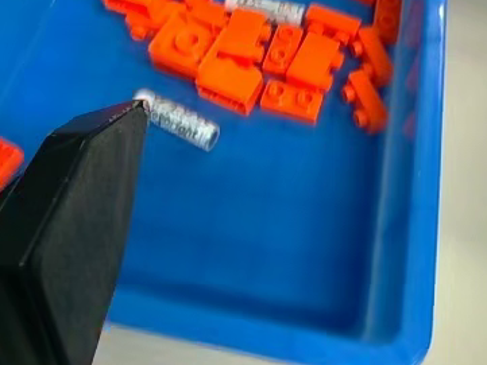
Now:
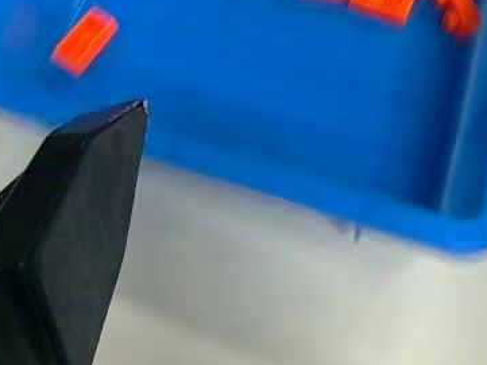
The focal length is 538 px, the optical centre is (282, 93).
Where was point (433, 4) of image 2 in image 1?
[342, 102]
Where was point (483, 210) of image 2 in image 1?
[399, 332]
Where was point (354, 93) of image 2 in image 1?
[272, 200]
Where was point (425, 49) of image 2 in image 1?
[338, 147]
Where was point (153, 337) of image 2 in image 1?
out of view
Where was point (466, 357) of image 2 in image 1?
out of view
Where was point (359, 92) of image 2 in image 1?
[277, 198]
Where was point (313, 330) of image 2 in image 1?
out of view
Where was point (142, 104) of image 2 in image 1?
on the gripper
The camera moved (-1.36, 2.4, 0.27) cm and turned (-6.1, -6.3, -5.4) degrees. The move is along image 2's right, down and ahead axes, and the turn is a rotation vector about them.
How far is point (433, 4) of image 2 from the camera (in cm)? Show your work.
In image 1: (342, 102)
Lens distortion: small
Corrected for the turn = (342, 102) rotated by (6.1, 6.3, 5.4) degrees = (405, 53)
Shift in y = 53 − 4 = 49 px
Pixels from centre = 53 − 93 = -40 px
Depth = (focal length × move down − pixels from centre × move ahead) ÷ shift = (538 × 2.4 − (-40) × 0.27) ÷ 49 = (1291.2 − (-10.8)) ÷ 49 = 1302 ÷ 49 = 26.6 cm
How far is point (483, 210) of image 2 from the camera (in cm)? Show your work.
In image 1: (399, 332)
Lens distortion: small
Corrected for the turn = (399, 332) rotated by (6.1, 6.3, 5.4) degrees = (436, 284)
Shift in y = 284 − 210 = 74 px
Pixels from centre = 284 − 93 = 191 px
Depth = (focal length × move down − pixels from centre × move ahead) ÷ shift = (538 × 2.4 − 191 × 0.27) ÷ 74 = (1291.2 − 51.57) ÷ 74 = 1239.63 ÷ 74 = 16.8 cm
